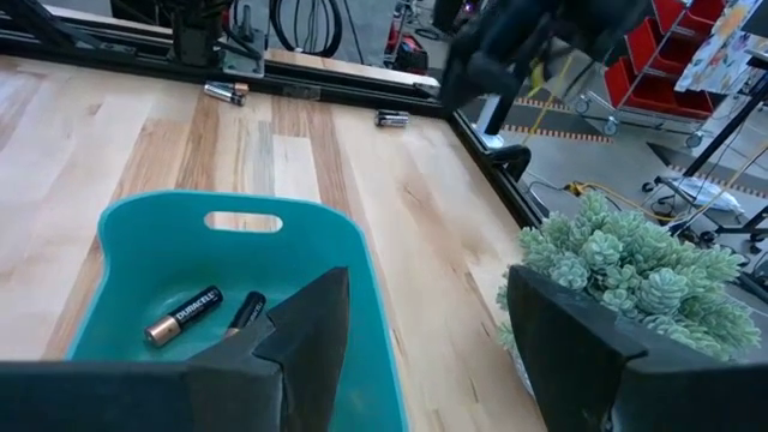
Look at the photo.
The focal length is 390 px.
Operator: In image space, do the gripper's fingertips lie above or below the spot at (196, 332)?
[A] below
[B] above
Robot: [B]
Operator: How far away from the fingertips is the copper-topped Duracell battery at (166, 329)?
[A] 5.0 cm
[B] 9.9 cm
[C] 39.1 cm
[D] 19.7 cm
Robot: [D]
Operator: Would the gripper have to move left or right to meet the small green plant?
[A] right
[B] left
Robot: [A]
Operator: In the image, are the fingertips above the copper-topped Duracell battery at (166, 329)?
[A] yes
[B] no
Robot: [A]
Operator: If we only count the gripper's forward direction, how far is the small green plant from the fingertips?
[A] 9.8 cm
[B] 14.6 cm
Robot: [A]
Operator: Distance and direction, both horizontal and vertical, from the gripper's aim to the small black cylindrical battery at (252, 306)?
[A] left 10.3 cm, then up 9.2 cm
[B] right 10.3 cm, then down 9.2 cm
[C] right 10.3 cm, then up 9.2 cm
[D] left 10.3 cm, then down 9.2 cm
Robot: [D]
